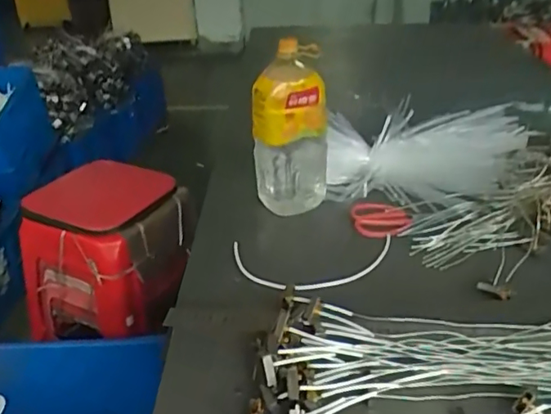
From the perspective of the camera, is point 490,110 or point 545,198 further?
point 490,110

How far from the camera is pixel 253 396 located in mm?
602

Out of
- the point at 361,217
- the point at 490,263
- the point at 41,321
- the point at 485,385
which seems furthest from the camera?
the point at 41,321

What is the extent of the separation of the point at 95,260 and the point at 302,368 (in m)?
0.63

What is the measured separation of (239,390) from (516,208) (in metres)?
0.56

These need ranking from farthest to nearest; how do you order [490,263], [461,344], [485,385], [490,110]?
1. [490,110]
2. [490,263]
3. [461,344]
4. [485,385]

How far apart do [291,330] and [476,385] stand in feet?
0.69

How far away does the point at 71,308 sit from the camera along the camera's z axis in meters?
1.26

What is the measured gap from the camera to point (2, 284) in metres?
1.85

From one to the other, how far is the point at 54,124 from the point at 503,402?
2.17 meters

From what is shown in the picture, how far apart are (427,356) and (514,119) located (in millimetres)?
705

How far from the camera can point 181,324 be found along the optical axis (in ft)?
2.35

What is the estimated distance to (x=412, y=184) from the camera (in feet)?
3.40

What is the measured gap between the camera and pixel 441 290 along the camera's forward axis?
2.595ft

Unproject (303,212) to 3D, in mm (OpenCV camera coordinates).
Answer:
(51, 10, 1025)

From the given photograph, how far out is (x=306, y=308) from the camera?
72.9 centimetres

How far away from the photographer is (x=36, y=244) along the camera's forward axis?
3.949 feet

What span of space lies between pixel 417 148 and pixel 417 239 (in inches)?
8.34

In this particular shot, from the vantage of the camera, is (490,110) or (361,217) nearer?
(361,217)

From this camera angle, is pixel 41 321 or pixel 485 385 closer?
pixel 485 385

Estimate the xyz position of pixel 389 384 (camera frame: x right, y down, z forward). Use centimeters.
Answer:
(12.2, 19.0, 60.0)

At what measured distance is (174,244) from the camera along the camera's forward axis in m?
1.25

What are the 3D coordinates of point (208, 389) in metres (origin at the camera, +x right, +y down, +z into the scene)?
(-0.076, 0.209, 0.644)
